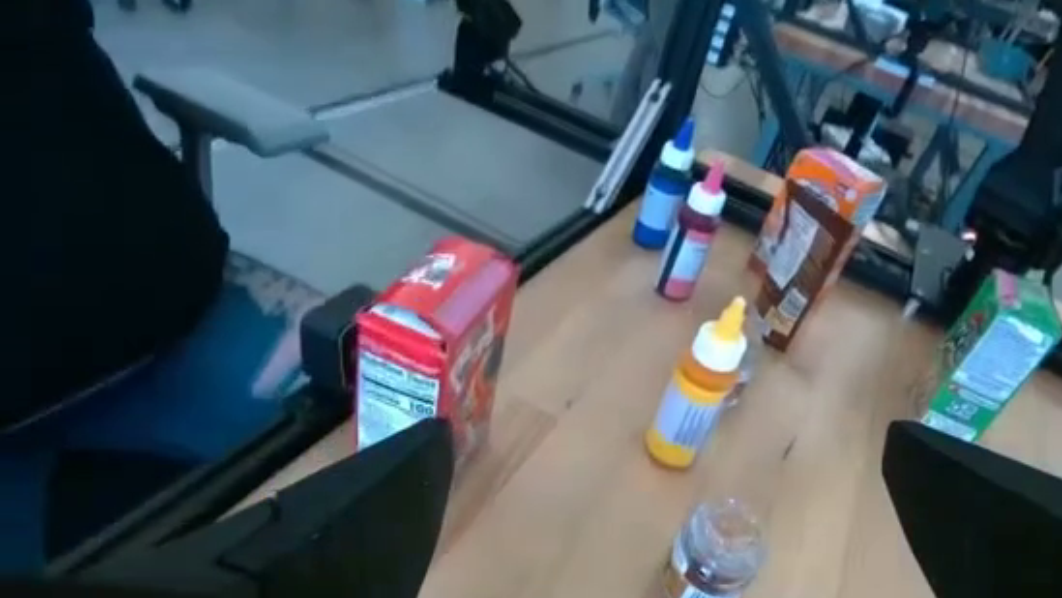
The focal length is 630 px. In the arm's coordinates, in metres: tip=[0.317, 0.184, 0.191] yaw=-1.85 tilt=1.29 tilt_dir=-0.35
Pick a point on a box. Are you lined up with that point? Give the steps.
Box: at (1003, 335)
Going straight down, the gripper lands: below the image
Gap right in the image ≈ 0.273 m
Gap up in the image ≈ 0.249 m
Image right, in the arm's axes = (cos(yaw), sin(yaw)) = (cos(-1.85), sin(-1.85)) = (-0.276, -0.961)
Image up, in the arm's axes = (-sin(yaw), cos(yaw)) = (0.961, -0.276)
Move = gap right · image right + gap up · image up = 0.273 · (-0.276, -0.961) + 0.249 · (0.961, -0.276) = (0.164, -0.331) m
Target = tip + move = (0.317, 0.184) + (0.164, -0.331) = (0.481, -0.147) m
Length of the move = √(0.164² + (-0.331)²) = 0.369 m
Lined up (within 0.02 m)? 0.369 ≥ 0.02, so no
